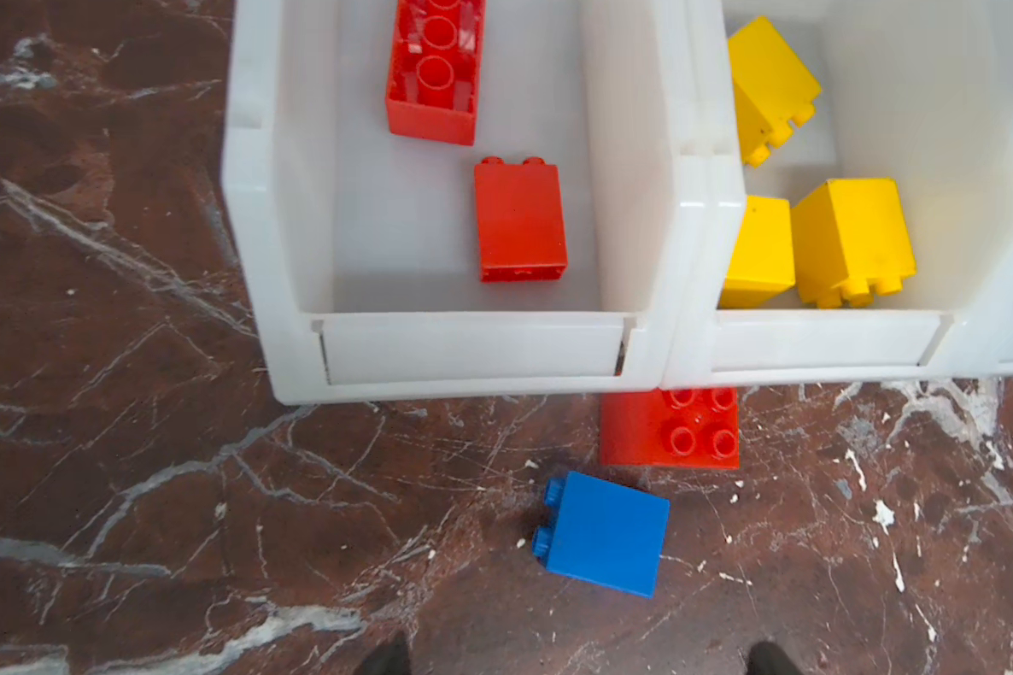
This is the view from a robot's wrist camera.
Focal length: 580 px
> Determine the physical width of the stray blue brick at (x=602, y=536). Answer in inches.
Around 1.6 inches
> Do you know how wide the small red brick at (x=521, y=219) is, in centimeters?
Around 3.2 centimeters
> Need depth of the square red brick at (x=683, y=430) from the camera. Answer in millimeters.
Around 203 millimeters
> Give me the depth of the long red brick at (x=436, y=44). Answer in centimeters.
Around 22.0 centimeters
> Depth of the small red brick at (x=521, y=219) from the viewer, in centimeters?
Around 21.2 centimeters
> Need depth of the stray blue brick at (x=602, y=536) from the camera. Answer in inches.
Around 7.8 inches
